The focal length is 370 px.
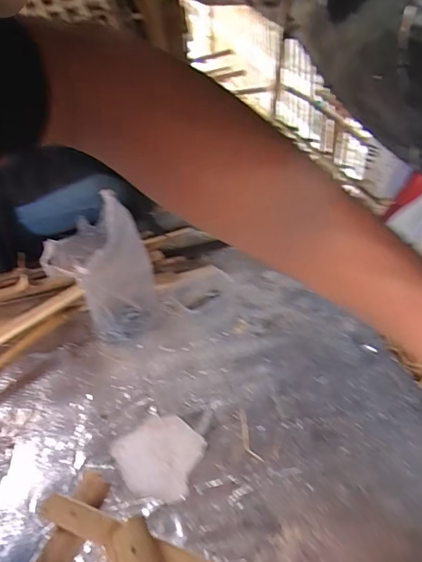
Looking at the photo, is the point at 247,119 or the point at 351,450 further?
the point at 351,450

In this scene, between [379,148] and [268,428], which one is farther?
[379,148]

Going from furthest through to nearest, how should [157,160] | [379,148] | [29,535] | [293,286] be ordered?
1. [379,148]
2. [293,286]
3. [29,535]
4. [157,160]

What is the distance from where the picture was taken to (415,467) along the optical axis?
41.8 centimetres

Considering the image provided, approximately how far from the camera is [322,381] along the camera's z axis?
1.692 ft

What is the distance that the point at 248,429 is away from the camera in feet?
1.543

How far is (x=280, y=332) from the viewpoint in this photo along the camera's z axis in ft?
1.962

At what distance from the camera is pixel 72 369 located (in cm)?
57.1

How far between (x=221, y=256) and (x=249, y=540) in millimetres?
490

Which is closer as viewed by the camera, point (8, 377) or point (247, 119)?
point (247, 119)

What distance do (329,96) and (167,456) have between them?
1.788 meters

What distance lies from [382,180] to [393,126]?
9.56 inches

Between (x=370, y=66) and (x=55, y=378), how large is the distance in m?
1.060

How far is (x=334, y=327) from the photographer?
59.0 cm

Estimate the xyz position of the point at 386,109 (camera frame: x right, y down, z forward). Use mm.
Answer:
(470, -462, 1003)

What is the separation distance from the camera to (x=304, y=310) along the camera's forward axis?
63.1 cm

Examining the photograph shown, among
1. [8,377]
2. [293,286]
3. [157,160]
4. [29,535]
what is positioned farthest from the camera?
[293,286]

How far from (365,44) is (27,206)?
2.836 feet

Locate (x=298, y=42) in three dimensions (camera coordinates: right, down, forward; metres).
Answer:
(0.464, -1.265, 1.979)

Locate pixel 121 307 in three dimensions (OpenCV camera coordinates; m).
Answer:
(-0.141, 0.042, 0.590)

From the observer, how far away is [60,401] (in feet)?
1.723

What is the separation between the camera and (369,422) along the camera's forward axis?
1.543 ft

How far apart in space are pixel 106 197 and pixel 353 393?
0.419 metres
